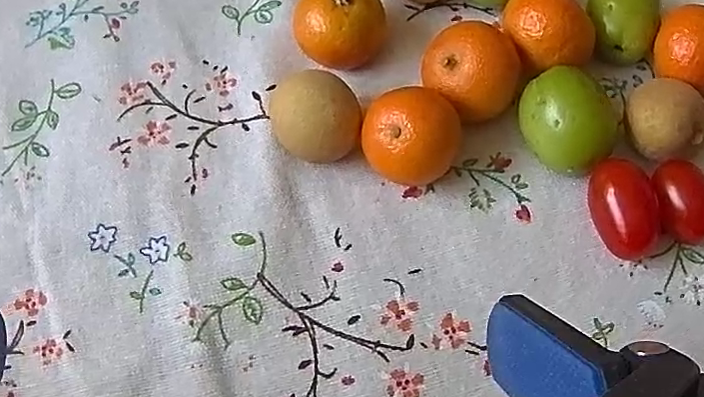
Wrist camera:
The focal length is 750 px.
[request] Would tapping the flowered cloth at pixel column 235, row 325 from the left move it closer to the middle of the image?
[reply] yes
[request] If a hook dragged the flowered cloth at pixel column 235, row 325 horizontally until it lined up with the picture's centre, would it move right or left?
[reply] right
